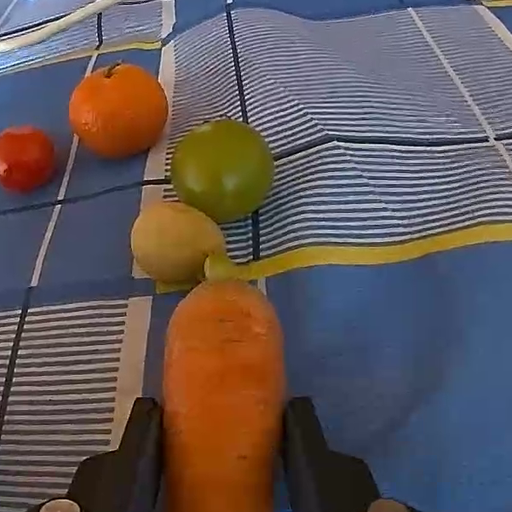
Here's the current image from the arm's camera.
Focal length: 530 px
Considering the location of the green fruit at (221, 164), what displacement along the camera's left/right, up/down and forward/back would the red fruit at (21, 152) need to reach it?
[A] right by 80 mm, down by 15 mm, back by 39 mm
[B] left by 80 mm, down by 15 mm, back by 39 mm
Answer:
A
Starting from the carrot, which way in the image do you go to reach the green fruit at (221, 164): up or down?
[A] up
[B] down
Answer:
A
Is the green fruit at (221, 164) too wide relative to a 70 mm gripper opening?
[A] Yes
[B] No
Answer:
B
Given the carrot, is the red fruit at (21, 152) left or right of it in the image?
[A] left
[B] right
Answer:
A
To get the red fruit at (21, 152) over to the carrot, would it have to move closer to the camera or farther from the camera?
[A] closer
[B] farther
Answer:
A
